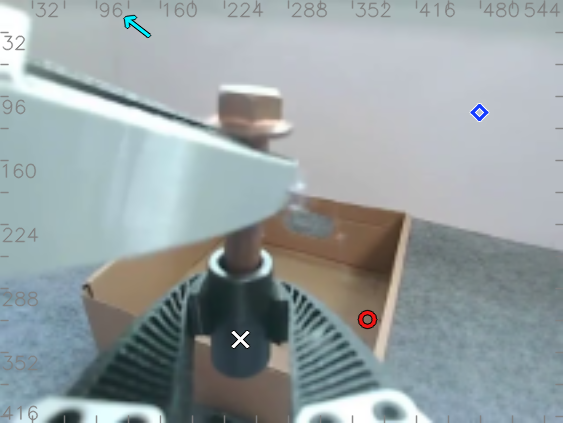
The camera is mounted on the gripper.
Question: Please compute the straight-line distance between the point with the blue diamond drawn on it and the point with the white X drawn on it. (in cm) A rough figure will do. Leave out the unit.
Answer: 38

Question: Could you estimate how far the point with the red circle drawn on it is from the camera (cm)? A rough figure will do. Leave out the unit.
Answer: 33

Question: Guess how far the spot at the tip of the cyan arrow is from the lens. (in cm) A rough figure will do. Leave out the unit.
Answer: 52

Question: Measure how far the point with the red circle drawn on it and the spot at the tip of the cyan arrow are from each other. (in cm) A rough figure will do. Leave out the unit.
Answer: 48

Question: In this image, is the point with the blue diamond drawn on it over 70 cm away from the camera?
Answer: nope

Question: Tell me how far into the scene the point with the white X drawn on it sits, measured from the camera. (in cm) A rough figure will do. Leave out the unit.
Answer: 11

